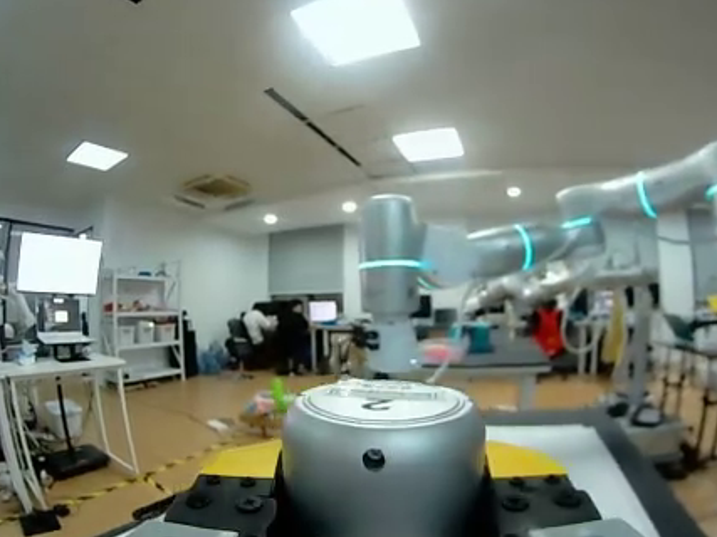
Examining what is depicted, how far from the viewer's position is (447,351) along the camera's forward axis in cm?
174.7

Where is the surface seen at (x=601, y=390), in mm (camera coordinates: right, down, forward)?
(2650, 1312, 3065)

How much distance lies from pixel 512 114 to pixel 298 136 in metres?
1.96

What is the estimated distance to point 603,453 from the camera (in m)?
0.45

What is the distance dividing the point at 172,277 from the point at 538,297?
4.79m

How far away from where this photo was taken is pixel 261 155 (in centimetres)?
348.9

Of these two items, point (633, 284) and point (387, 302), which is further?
point (633, 284)

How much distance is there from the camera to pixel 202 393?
12.480 ft

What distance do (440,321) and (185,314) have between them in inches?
148.95

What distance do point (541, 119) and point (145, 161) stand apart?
156.65 inches

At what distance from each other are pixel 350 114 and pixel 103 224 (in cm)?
367.0

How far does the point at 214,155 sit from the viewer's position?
11.021ft

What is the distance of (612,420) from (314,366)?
4.99 m

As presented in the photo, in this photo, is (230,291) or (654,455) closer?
(654,455)

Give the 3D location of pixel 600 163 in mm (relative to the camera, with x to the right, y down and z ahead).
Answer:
(2736, -1268, 3282)

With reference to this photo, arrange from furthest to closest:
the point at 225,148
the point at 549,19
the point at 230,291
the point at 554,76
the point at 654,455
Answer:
1. the point at 230,291
2. the point at 225,148
3. the point at 554,76
4. the point at 549,19
5. the point at 654,455

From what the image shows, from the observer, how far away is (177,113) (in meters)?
2.52

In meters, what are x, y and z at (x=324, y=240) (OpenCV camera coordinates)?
(-0.533, -0.439, 5.613)

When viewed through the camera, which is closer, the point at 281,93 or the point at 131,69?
the point at 131,69

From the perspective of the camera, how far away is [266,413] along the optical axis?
2525 mm

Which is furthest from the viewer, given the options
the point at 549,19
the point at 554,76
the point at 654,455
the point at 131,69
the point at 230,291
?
the point at 230,291

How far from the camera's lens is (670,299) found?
11.996 ft

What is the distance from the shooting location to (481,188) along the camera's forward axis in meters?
4.25
